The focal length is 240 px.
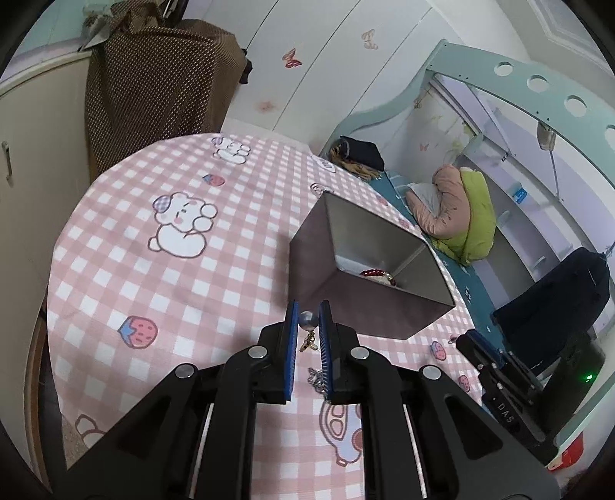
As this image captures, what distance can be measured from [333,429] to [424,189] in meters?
1.65

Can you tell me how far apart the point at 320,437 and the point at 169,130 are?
788 mm

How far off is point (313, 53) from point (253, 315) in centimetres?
148.3

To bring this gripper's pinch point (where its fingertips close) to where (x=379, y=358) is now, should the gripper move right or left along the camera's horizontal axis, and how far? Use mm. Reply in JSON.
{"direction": "right", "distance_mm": 25}

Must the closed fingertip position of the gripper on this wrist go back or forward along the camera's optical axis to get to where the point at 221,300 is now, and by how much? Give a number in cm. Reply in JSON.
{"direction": "forward", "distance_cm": 3.0}

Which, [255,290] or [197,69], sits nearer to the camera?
[255,290]

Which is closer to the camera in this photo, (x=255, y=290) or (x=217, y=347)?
(x=217, y=347)

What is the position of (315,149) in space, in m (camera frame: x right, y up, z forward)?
(0.055, 0.687, 1.559)

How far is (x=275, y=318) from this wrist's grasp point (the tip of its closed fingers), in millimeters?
53

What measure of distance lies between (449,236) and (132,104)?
1.69 meters

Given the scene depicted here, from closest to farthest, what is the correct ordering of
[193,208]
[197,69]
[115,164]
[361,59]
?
[193,208], [197,69], [115,164], [361,59]

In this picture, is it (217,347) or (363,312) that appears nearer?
(217,347)

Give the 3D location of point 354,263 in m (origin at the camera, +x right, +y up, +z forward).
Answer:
(0.054, -0.018, 0.268)

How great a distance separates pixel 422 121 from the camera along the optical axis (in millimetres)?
1455

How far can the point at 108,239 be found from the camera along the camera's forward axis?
0.14m

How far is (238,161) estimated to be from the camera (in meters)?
0.30

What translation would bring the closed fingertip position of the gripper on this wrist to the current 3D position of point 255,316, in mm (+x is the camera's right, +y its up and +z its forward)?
(-38, -16, 35)

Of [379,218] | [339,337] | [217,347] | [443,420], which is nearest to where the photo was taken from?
[443,420]

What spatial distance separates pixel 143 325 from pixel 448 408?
161 millimetres

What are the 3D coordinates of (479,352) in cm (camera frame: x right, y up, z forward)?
(15.8, -9.6, 15.9)

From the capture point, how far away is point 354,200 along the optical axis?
0.40m

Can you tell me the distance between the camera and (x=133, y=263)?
0.14 m

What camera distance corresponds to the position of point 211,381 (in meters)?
0.07

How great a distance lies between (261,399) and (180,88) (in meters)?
0.75

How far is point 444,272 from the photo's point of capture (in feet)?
1.32

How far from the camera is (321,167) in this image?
0.43m

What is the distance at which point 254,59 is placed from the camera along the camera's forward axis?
1018 mm
